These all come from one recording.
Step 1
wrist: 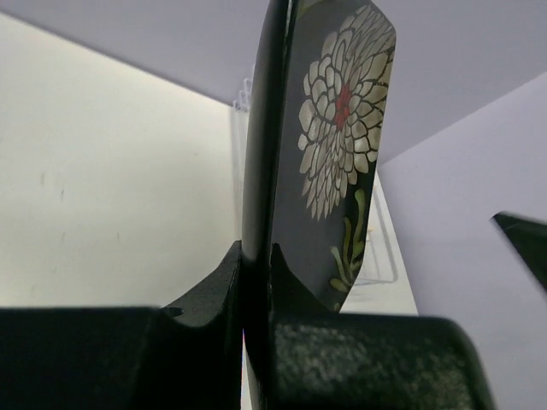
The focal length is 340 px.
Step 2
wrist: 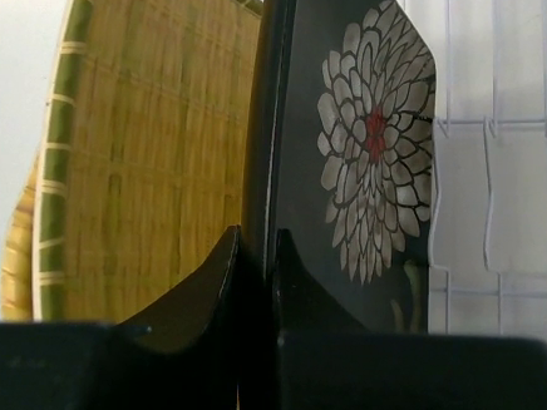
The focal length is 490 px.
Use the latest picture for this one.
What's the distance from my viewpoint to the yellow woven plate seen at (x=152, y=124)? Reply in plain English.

It's 8.0 inches away.

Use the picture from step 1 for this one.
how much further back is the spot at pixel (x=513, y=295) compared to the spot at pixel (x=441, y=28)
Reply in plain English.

The spot at pixel (x=513, y=295) sits 5.7 inches further back.

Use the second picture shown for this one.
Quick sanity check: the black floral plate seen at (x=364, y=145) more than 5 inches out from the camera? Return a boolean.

True

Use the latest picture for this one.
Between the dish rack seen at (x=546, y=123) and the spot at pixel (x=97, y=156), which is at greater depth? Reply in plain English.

Probably the dish rack seen at (x=546, y=123).

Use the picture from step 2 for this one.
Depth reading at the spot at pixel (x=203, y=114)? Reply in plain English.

That's 9.1 inches.

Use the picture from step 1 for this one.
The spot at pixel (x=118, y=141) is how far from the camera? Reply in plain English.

It's 19.6 inches away.

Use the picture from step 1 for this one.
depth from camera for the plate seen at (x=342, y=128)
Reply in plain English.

Estimated at 8.2 inches.

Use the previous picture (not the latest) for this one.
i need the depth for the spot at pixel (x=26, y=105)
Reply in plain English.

Estimated at 17.0 inches.

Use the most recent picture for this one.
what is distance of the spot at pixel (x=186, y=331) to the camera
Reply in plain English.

It's about 3.0 inches away.

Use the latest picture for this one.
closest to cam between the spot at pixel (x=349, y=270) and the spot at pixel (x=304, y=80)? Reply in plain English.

The spot at pixel (x=304, y=80) is closest.

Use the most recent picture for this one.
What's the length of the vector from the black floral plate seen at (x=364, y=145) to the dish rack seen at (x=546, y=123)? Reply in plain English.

My estimate is 7.7 inches.

